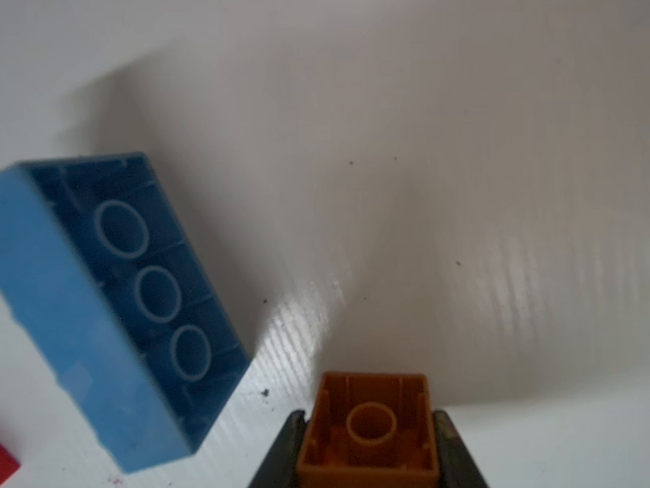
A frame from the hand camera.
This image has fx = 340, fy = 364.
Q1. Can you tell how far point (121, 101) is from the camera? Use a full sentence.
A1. Point (121, 101) appears at a camera distance of 3.6 inches.

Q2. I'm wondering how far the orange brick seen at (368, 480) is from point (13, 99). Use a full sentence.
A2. The orange brick seen at (368, 480) lies at a distance from point (13, 99) of about 4.7 inches.

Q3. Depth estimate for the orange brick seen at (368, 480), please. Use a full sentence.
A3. Relative to the camera, the orange brick seen at (368, 480) sits at a depth of 2.8 inches.

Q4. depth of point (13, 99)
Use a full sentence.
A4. The distance between the lens and point (13, 99) is 3.7 inches.

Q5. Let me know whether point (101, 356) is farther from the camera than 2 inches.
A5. yes

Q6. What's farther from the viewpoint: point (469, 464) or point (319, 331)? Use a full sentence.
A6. When point (469, 464) and point (319, 331) are compared by camera distance, the farther is point (319, 331).

